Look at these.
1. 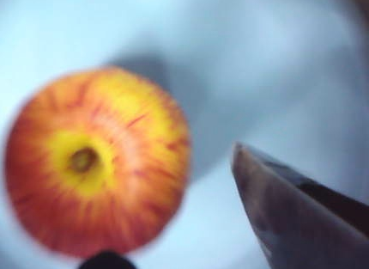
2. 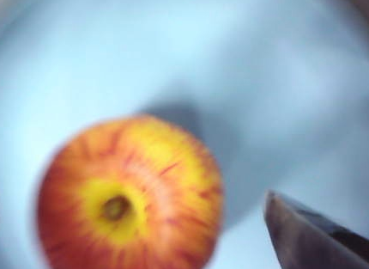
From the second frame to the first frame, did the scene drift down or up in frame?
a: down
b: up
b

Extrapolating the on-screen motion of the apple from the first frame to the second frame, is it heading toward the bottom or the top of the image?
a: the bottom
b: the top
a

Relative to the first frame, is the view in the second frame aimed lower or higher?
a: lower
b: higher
b

